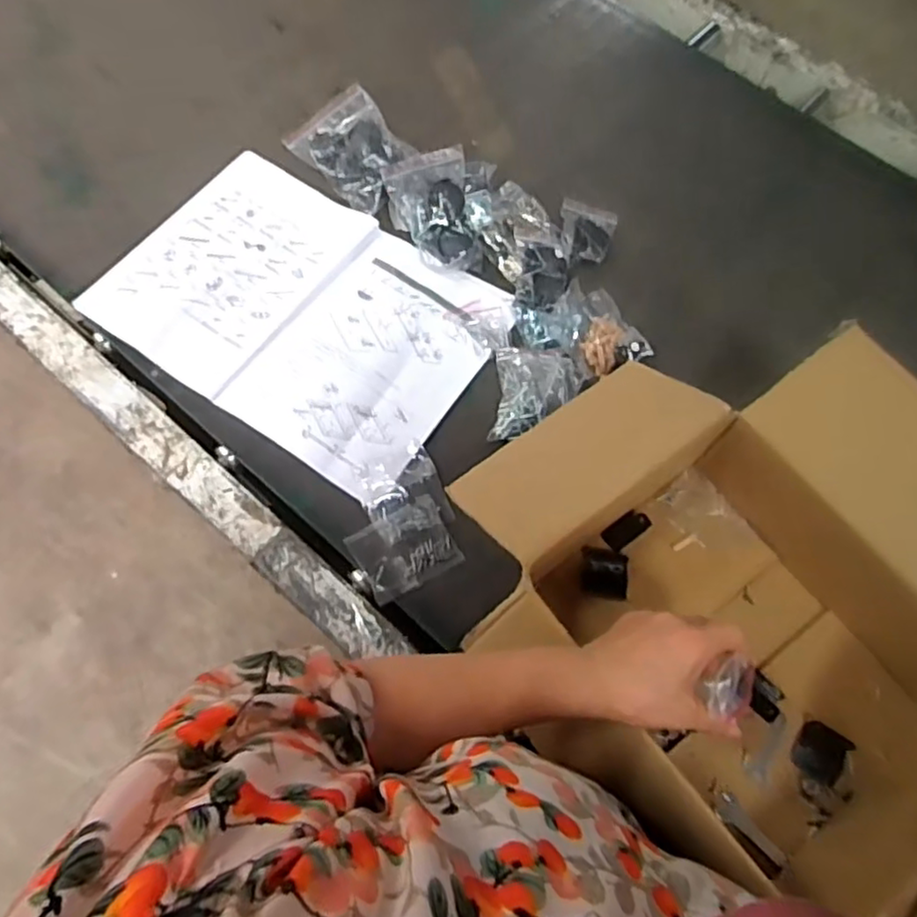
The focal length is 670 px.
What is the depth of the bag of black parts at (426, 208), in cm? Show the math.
Edge pixels: (440, 149), (463, 270)
Real size ~ 13.9 cm
Size in the image = sqrt((463 - 440)**2 + (270 - 149)**2) = 123 px
Distance from the camera = focal length * real size / size in the image = 670 * 13.9 / 123 = 75.7 cm
